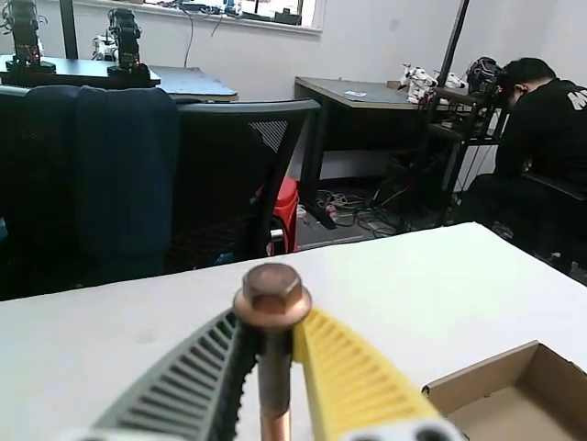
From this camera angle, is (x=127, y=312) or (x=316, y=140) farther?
(x=316, y=140)

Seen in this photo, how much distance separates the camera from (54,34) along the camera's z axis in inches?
70.58

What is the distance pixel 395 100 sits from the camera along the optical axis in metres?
2.19

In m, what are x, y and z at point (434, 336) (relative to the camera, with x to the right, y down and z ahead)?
(0.162, 0.132, 0.481)

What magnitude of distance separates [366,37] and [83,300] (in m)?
2.49

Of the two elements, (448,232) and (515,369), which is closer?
(515,369)

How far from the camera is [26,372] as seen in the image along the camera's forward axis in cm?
38.7

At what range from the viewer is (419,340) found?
47.2 cm

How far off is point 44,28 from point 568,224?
7.339 ft

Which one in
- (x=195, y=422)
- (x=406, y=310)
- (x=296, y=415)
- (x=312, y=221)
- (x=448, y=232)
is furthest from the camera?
(x=312, y=221)

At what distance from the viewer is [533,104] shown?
5.136ft

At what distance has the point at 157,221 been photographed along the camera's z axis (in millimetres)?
600

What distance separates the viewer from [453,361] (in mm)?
447

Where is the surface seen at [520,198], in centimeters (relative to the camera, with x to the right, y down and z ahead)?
(88.0, -9.2, 162.0)

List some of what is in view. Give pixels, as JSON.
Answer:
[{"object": "bolt", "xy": [272, 292]}]

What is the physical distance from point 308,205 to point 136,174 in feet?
6.22

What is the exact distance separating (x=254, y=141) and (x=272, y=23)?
189.0 centimetres

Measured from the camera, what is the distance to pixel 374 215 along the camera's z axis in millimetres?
2415
